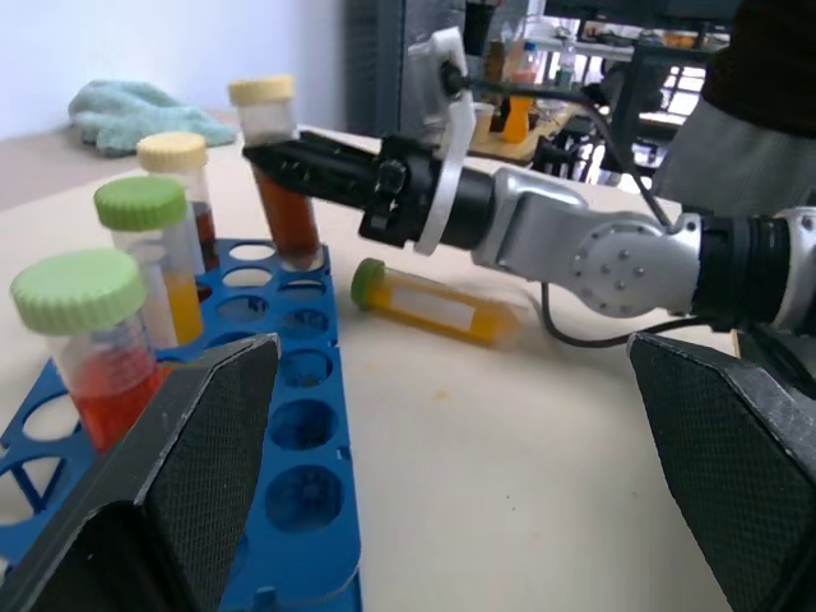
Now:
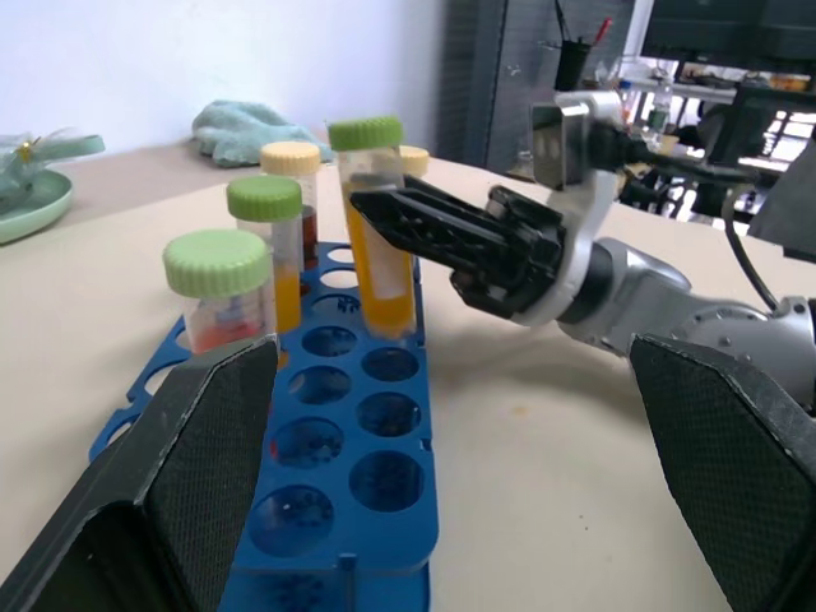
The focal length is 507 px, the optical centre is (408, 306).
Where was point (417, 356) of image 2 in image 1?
[331, 356]
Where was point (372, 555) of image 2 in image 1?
[292, 585]
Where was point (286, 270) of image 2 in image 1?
[178, 279]
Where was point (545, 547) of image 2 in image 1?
[474, 535]
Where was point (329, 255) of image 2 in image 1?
[231, 253]
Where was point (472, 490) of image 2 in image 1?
[399, 486]
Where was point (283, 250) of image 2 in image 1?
[172, 257]
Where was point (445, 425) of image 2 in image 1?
[368, 421]
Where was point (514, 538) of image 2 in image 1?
[443, 531]
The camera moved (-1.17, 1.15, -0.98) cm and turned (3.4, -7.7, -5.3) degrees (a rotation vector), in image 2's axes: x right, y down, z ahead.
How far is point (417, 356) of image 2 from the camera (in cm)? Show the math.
Match in image 1: (331, 356)
Lens distortion: small
Corrected for the turn = (331, 356) rotated by (-3.4, 7.7, 5.3) degrees = (394, 382)
Parallax in y = 382 - 356 = 26 px
Pixels from centre = 382 - 306 = 76 px
Depth = (focal length * move down - pixels from centre * move ahead) / parallax = (507 * 1.15 - 76 * (-0.98)) / 26 = (583.05 - (-74.48)) / 26 = 657.53 / 26 = 25.3 cm
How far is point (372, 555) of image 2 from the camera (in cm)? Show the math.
Match in image 1: (292, 585)
Lens distortion: small
Corrected for the turn = (292, 585) rotated by (-3.4, 7.7, 5.3) degrees = (333, 609)
Parallax in y = 609 - 555 = 54 px
Pixels from centre = 609 - 306 = 303 px
Depth = (focal length * move down - pixels from centre * move ahead) / parallax = (507 * 1.15 - 303 * (-0.98)) / 54 = (583.05 - (-296.94)) / 54 = 879.99 / 54 = 16.3 cm
